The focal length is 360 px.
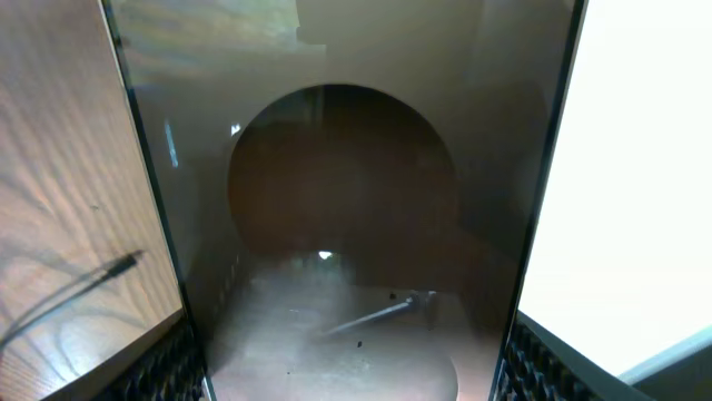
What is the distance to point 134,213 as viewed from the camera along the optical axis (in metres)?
0.30

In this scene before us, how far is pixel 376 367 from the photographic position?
0.09 meters

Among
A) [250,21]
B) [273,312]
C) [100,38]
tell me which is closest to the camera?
[250,21]

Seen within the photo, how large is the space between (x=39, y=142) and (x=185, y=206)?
229 mm

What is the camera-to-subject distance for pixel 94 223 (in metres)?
0.29

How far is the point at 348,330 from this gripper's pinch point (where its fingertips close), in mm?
6

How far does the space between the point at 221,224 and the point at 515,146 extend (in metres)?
0.06

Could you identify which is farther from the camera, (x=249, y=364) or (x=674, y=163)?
(x=674, y=163)

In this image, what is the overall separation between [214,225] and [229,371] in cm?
4.1

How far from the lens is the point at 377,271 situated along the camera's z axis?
0.08 m

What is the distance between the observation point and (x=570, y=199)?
1.648 ft

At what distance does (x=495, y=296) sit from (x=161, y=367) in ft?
0.24

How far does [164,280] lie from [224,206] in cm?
35.6

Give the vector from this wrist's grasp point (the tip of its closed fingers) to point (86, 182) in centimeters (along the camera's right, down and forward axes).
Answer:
(-19.9, -4.7, 16.7)

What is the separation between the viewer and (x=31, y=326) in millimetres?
317

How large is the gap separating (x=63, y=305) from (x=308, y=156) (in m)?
0.37

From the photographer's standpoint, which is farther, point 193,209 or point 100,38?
point 100,38

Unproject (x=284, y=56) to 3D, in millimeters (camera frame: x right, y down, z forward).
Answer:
(-13, -26, 64)

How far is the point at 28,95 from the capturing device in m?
0.21

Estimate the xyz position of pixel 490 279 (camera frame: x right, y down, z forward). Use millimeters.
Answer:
(30, 18, 82)

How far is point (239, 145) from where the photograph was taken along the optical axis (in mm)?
71

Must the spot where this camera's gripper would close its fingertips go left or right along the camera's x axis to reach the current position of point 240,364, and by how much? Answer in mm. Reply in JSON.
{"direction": "left", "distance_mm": 29}

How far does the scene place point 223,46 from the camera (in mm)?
63

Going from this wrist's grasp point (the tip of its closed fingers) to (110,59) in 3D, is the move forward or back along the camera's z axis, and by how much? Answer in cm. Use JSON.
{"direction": "forward", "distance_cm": 12.6}

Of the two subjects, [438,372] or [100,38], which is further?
[100,38]

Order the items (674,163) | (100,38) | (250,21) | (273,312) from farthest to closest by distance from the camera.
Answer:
(674,163) > (100,38) > (273,312) > (250,21)

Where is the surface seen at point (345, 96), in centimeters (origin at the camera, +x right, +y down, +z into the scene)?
(-0.2, -1.9, 6.7)
